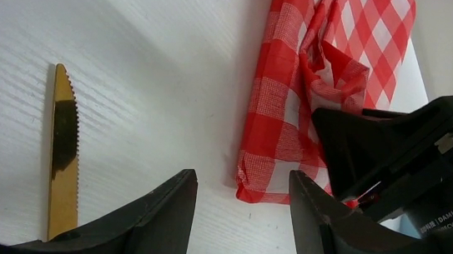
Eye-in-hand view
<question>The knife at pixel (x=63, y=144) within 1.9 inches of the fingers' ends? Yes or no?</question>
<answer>No</answer>
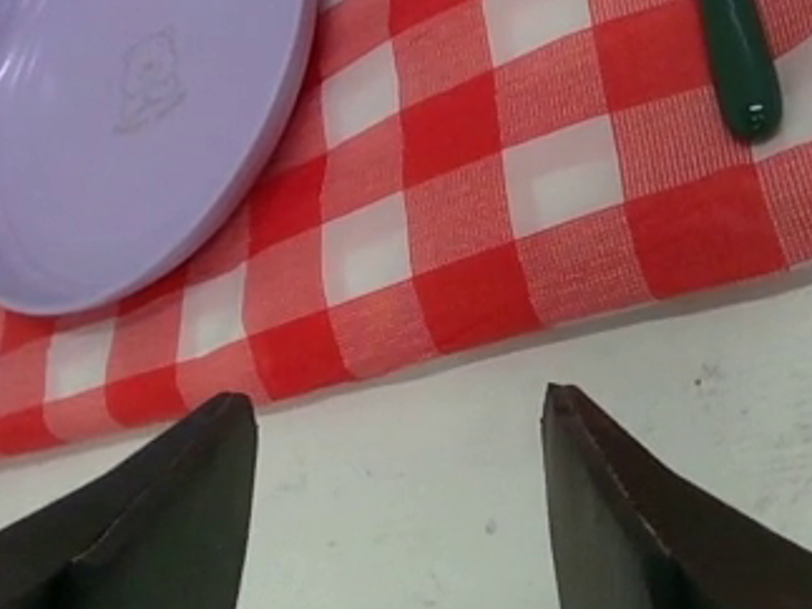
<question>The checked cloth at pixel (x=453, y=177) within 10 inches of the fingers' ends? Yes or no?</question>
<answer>Yes</answer>
